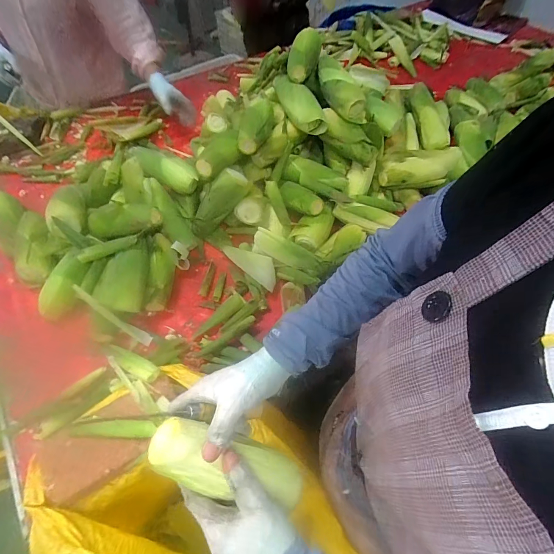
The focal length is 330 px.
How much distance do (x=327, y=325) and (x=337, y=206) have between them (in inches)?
18.99

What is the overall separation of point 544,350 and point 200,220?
28.68 inches

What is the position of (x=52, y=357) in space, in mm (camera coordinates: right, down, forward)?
(-564, 202, 816)

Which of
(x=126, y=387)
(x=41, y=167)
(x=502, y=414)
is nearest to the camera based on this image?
(x=502, y=414)

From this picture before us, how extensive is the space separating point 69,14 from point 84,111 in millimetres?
262

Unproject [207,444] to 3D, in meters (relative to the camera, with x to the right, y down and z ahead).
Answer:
(-0.067, 0.161, 0.313)

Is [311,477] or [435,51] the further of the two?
[435,51]

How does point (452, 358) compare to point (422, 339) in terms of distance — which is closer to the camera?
point (452, 358)

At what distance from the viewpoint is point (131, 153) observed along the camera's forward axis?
77.4 cm

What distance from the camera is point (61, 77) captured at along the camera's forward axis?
3.468 feet

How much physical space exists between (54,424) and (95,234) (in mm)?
406

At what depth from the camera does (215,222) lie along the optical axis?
81.4 cm

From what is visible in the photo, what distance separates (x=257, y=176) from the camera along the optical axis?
2.917ft

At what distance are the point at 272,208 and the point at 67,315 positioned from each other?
52.7 cm

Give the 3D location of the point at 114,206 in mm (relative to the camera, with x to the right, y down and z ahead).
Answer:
(-348, -152, 697)

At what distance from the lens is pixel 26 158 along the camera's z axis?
3.275ft

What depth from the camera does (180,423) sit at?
0.327m

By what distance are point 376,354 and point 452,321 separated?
75 millimetres

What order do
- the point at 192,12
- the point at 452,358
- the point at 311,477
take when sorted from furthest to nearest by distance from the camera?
the point at 192,12 > the point at 311,477 > the point at 452,358

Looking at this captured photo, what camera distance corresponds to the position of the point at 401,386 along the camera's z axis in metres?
0.244

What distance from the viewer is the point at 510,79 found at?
1.024 metres

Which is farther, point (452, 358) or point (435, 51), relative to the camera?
point (435, 51)

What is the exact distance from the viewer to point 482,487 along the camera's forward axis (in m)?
0.182
